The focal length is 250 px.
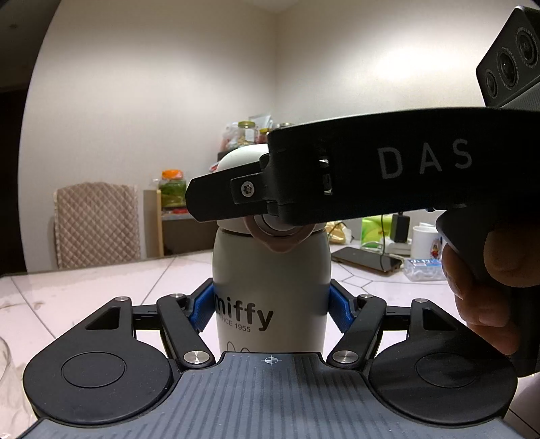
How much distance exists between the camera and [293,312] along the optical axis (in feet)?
0.36

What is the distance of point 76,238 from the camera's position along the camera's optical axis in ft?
2.91

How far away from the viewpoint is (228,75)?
4.575 ft

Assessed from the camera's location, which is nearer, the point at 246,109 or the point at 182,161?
the point at 182,161

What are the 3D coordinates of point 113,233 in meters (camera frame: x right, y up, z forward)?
(-0.731, -0.049, 1.007)

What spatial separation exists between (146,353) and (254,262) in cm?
6.0

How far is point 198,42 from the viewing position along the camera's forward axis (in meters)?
1.24

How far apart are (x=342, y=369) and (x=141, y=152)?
4.507ft

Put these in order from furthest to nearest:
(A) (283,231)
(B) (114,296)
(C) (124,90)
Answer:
(C) (124,90), (B) (114,296), (A) (283,231)

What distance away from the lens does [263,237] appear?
102 mm

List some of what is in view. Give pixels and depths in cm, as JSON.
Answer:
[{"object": "bottle", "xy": [270, 287], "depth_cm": 10.7}, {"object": "table", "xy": [84, 304], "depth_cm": 30.0}, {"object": "chair cover", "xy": [98, 222], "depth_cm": 95.9}, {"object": "pinkish rubbery strap", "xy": [279, 239], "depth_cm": 10.2}, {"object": "jar", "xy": [173, 188], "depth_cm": 115.6}]

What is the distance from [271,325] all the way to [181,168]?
52.82 inches

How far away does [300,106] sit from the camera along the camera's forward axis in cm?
146.9

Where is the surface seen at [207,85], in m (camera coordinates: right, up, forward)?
(-0.386, 0.820, 1.326)

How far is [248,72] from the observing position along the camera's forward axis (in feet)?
4.83

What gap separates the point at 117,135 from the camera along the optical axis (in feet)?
3.52

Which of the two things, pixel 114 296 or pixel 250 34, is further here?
pixel 250 34

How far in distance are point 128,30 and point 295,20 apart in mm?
1156
